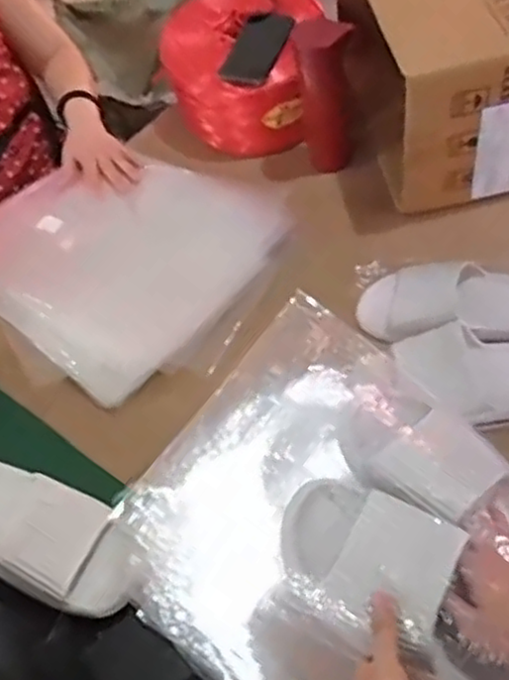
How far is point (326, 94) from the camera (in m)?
0.962
